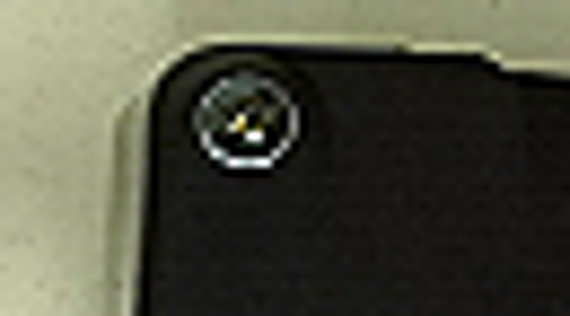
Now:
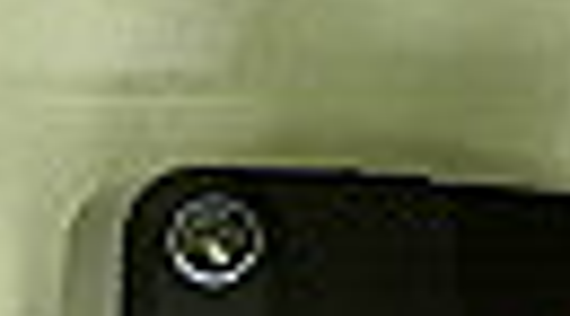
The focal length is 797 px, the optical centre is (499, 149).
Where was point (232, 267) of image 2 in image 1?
[266, 153]
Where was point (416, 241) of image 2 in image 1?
[476, 128]
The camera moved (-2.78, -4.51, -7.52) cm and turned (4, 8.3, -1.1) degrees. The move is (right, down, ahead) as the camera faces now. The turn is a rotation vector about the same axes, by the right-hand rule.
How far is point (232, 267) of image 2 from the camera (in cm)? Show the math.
Match in image 1: (266, 153)
Lens distortion: small
Without the rotation = (266, 153) rotated by (-4, -8.3, 1.1) degrees = (133, 205)
Parallax in x = 133 - 232 = -99 px
Pixels from centre = 133 - 499 = -366 px
Depth = (focal length * move right - pixels from centre * move ahead) / parallax = (797 * (-2.78) - (-366) * (-7.52)) / (-99) = (-2215.66 - 2752.32) / (-99) = -4967.98 / (-99) = 50.2 cm
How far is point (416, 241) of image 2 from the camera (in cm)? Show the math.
Match in image 1: (476, 128)
Lens distortion: small
Without the rotation = (476, 128) rotated by (-4, -8.3, 1.1) degrees = (359, 182)
Parallax in y = 182 - 241 = -59 px
Pixels from centre = 182 - 149 = 33 px
Depth = (focal length * move down - pixels from centre * move ahead) / parallax = (797 * (-4.51) - 33 * (-7.52)) / (-59) = (-3594.47 - (-248.16)) / (-59) = -3346.31 / (-59) = 56.7 cm
